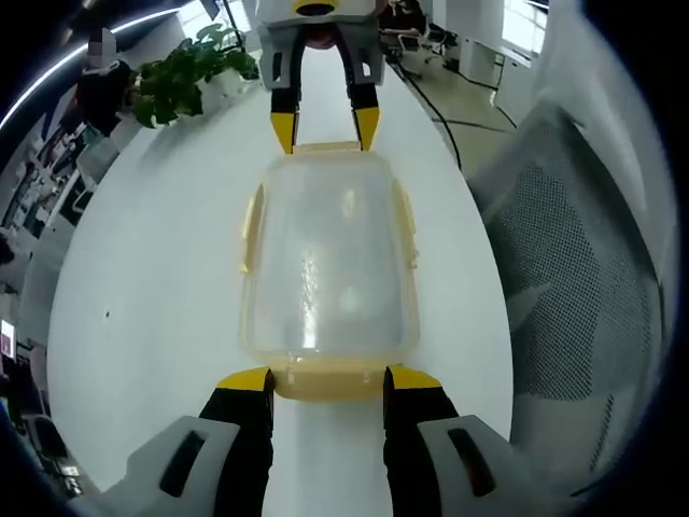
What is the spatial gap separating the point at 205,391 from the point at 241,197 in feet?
0.859

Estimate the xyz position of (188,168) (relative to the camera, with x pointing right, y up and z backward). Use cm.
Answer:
(-31.2, 19.2, -37.2)

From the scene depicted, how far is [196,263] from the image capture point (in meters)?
0.263

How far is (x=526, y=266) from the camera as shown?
20.6 centimetres

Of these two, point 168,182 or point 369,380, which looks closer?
point 369,380

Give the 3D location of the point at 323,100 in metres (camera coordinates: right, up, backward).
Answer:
(-0.034, 0.357, -0.418)

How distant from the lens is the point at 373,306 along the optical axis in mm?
188

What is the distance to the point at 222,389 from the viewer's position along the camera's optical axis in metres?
0.078

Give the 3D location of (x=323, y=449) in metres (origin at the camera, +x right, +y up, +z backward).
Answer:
(-0.014, -0.175, -0.158)

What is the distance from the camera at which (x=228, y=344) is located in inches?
8.38

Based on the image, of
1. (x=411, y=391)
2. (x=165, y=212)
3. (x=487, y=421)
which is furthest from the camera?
(x=165, y=212)

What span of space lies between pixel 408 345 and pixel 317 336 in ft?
0.253

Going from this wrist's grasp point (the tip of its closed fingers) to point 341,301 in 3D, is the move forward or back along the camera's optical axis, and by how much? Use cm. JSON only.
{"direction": "forward", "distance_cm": 6.6}

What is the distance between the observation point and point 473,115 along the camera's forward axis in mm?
1499

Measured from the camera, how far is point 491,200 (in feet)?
0.835

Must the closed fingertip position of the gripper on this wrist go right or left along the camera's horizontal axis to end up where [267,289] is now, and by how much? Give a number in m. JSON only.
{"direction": "left", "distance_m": 0.061}

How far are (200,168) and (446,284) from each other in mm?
456

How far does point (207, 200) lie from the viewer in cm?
31.4

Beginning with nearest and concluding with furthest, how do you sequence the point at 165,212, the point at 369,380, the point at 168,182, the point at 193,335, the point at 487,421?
the point at 369,380 < the point at 487,421 < the point at 193,335 < the point at 165,212 < the point at 168,182

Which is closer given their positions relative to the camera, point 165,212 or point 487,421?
point 487,421

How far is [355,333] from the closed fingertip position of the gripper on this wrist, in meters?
0.057

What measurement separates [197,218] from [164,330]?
0.174 meters

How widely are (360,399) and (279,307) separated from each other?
10.9 centimetres

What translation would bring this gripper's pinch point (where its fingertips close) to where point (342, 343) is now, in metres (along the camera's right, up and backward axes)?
(0.006, -0.015, -0.051)

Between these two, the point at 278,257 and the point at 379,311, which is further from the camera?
the point at 278,257

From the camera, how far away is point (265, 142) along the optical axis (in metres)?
0.362

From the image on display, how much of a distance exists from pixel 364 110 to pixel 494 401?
298 mm
